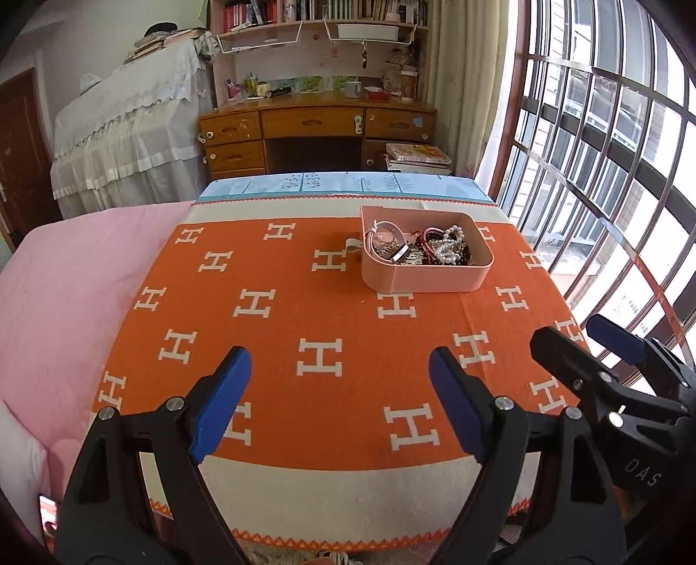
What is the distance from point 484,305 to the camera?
1.015 feet

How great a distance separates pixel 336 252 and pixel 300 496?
30.9 centimetres

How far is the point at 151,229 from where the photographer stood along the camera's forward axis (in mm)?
653

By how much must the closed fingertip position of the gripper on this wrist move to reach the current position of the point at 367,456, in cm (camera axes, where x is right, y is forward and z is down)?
(2.4, 6.1, 12.6)

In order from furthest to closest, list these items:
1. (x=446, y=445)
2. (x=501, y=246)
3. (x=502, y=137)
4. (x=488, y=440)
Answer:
(x=502, y=137) → (x=501, y=246) → (x=446, y=445) → (x=488, y=440)

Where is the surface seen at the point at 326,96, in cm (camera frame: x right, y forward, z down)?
(-7.4, 121.6, -94.9)

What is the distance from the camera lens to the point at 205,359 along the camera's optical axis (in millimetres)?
256

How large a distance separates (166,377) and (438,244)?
1.308 ft

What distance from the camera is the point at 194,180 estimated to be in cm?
126.9

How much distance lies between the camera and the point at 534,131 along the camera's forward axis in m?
0.683

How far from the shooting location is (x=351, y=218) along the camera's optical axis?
17.48 inches

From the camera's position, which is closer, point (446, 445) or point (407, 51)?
point (446, 445)

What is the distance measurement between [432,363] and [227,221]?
43.6cm

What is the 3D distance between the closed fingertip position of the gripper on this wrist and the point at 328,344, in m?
0.152

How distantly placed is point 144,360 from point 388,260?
334 millimetres

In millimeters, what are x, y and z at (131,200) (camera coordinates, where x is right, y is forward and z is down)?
(-1273, 1216, -438)

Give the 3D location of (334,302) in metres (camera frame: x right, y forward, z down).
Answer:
(-0.008, 0.317, 0.036)

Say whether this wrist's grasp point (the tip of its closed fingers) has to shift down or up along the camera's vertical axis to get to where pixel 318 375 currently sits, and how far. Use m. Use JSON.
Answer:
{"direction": "down", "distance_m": 0.067}

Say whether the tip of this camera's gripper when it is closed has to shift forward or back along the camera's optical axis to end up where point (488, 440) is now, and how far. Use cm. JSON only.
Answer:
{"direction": "back", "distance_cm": 7.2}

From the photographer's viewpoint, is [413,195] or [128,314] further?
[413,195]

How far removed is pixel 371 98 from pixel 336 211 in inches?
41.82

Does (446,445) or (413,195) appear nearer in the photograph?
(446,445)

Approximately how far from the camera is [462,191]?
0.540 m

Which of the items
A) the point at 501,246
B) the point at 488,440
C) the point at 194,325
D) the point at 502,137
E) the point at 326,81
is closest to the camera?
the point at 488,440

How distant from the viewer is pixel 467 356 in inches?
10.22

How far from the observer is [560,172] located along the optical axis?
1.925 feet

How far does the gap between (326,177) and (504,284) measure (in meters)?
0.425
